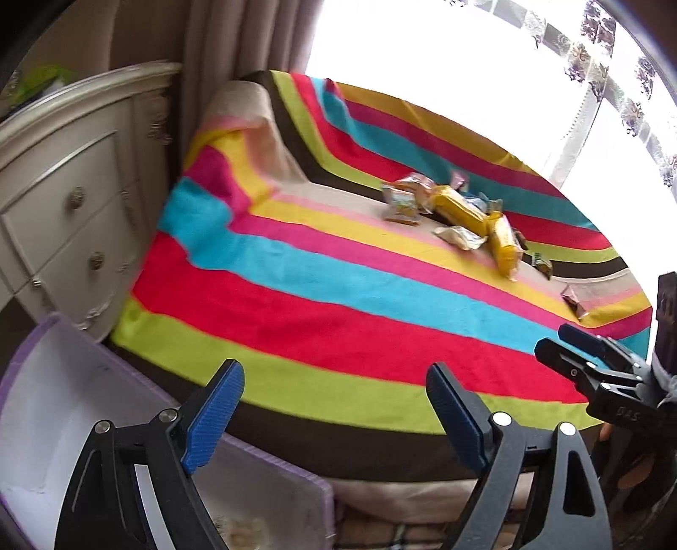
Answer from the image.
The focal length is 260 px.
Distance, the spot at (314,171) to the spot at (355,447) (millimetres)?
401
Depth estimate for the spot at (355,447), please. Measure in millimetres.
167
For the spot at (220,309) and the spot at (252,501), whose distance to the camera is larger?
spot at (220,309)
